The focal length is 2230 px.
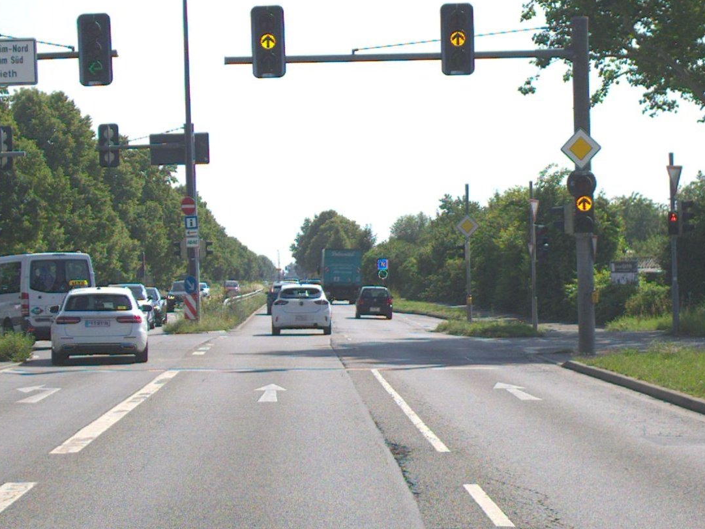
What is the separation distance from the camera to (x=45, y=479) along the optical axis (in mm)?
17510

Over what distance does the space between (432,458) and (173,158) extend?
52.8 m

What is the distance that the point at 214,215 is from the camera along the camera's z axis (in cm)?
7032

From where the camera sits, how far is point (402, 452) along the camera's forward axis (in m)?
20.1

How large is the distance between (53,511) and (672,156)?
30023 mm

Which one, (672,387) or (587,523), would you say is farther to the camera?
(672,387)

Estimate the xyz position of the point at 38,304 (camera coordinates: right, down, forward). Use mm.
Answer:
(-7680, 964, 54439)

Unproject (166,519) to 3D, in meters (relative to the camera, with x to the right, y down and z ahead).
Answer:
(-1.23, 1.67, 14.71)

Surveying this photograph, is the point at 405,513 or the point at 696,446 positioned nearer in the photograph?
the point at 405,513

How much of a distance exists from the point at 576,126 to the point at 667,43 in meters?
12.2

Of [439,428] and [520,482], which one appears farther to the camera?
[439,428]

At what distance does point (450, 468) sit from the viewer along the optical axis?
18.5 m

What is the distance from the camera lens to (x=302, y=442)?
21.5m

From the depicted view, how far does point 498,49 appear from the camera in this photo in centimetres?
4393

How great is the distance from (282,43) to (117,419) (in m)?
19.7

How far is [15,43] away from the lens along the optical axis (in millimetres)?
43630

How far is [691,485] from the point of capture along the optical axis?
17.0 meters

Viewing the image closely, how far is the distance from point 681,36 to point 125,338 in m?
21.7

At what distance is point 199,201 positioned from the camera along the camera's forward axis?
229 feet

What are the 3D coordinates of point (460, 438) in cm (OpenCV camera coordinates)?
(105, 168, 2178)

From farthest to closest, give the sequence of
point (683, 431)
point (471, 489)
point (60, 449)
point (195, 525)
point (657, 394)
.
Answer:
point (657, 394)
point (683, 431)
point (60, 449)
point (471, 489)
point (195, 525)

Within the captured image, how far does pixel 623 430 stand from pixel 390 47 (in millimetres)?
21899

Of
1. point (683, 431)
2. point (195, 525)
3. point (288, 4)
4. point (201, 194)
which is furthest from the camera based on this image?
point (201, 194)
